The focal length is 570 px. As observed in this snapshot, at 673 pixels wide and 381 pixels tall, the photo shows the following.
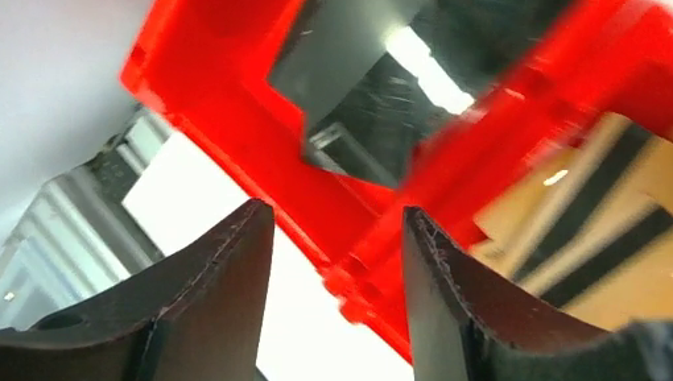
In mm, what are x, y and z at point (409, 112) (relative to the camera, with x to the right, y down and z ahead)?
(32, -34, 247)

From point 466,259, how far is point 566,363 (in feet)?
0.202

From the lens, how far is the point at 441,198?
0.576ft

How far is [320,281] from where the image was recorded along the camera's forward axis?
321 millimetres

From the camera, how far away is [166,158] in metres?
0.340

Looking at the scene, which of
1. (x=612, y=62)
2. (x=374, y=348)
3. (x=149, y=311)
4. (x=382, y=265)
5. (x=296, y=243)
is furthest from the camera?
(x=374, y=348)

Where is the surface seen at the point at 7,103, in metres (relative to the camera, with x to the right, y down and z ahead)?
(-0.156, -0.041, 0.271)

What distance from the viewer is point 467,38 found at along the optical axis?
0.733 ft

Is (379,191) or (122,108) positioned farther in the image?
(122,108)

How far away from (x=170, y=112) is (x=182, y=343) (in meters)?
0.185

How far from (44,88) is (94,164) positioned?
0.405ft

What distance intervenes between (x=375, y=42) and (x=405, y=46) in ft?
0.046

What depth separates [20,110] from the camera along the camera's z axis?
11.15 inches

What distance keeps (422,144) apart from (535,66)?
101 millimetres

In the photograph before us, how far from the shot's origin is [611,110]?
0.671ft

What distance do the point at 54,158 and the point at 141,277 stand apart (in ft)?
1.006

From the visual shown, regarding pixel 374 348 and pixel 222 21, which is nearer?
pixel 222 21

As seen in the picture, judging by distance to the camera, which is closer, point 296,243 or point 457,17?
point 457,17

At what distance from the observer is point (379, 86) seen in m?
0.248

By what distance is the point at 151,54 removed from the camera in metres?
0.213

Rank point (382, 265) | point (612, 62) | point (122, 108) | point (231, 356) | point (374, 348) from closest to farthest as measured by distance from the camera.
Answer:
point (231, 356) → point (612, 62) → point (382, 265) → point (374, 348) → point (122, 108)

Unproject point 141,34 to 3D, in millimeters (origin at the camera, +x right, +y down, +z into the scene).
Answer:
(-72, -58, 210)

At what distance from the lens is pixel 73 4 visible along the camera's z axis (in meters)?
0.239
